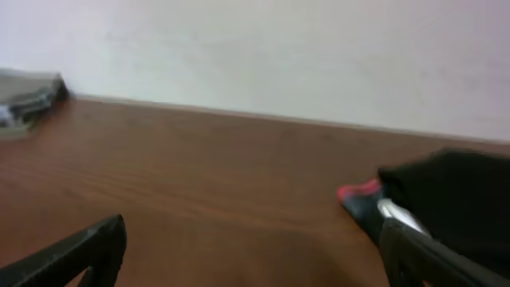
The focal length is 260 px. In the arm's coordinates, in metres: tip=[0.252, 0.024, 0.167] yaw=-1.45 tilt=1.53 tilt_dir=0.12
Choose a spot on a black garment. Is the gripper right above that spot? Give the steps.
Black garment: pixel (454, 191)
Going straight down, the gripper lands: below the image
Offset right in the image ≈ 0.256 m
Offset up in the image ≈ 0.198 m
Image right, in the arm's axes = (cos(yaw), sin(yaw)) = (cos(-1.45), sin(-1.45)) = (0.121, -0.993)
Image up, in the arm's axes = (-sin(yaw), cos(yaw)) = (0.993, 0.121)
Move = offset right × image right + offset up × image up = 0.256 × (0.121, -0.993) + 0.198 × (0.993, 0.121) = (0.228, -0.230) m
Goal = tip + move = (0.252, 0.024) + (0.228, -0.230) = (0.480, -0.206) m
Length of the move = √(0.228² + (-0.230)²) = 0.324 m
Lined up (within 0.02 m)? 0.324 ≥ 0.02, so no
